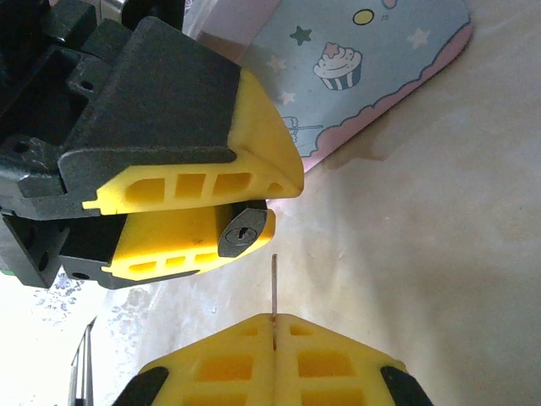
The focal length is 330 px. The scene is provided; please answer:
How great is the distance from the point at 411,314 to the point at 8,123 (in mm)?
114

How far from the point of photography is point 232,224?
111mm

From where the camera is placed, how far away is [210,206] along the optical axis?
12.6 centimetres

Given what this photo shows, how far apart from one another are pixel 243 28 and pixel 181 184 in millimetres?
57

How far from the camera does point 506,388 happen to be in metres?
0.071

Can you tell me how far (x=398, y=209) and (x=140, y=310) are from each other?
308mm

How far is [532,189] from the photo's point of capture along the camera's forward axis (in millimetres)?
80

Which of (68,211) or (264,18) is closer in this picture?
(68,211)

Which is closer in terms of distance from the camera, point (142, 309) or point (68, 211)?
point (68, 211)

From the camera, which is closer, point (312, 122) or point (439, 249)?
point (439, 249)

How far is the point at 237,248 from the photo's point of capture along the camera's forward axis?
0.122 metres

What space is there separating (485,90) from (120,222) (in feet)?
0.420

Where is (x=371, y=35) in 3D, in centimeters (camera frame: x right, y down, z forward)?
(3.3, -5.6, 10.8)

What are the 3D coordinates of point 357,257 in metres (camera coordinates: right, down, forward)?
(0.032, 0.018, 0.120)

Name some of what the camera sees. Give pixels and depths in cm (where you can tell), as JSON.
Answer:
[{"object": "padlock", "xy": [242, 236], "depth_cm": 11.6}, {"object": "pale blue tin", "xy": [372, 68], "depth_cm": 11.8}, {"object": "key", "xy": [274, 286]}]

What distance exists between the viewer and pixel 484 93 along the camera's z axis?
0.101 m

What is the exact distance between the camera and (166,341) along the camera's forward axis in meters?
0.249

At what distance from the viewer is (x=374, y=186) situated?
12.6cm
